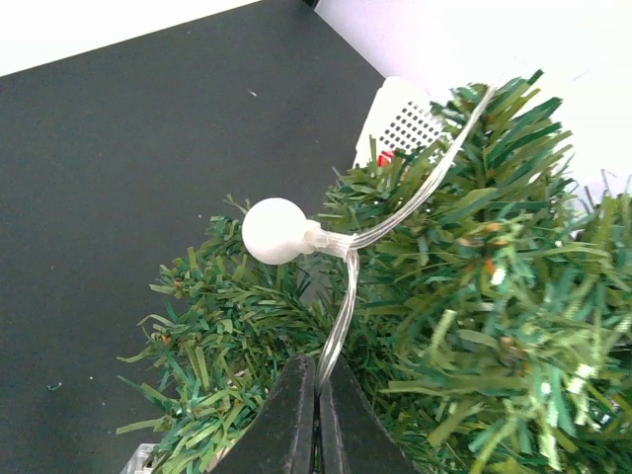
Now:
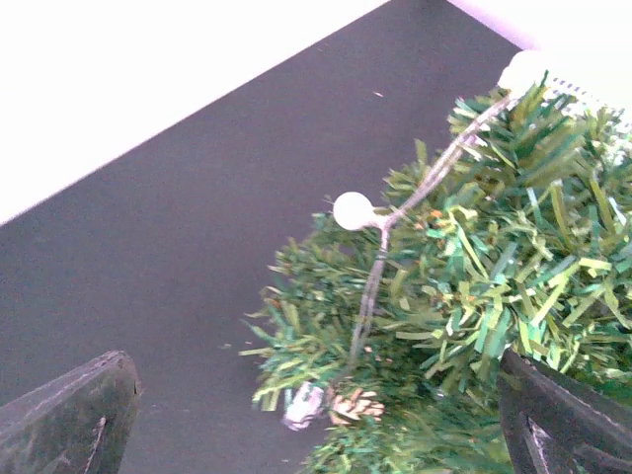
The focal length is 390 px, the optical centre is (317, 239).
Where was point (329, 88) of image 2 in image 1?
[199, 77]
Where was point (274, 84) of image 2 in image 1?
[132, 62]
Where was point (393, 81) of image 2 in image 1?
[267, 81]
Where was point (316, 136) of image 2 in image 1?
[186, 129]
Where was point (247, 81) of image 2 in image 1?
[97, 53]
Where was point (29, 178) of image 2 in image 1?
out of view
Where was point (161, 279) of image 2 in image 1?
out of view
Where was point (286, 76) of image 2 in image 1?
[148, 56]
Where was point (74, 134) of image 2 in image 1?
out of view
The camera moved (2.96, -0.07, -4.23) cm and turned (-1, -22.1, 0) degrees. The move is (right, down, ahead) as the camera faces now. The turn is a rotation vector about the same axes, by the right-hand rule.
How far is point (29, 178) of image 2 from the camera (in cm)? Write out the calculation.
Same point in image 1: out of view, so can't triangulate
Depth ≈ 40.2 cm
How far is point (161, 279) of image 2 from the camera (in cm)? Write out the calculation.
Same point in image 1: out of view, so can't triangulate
Depth ≈ 40.9 cm
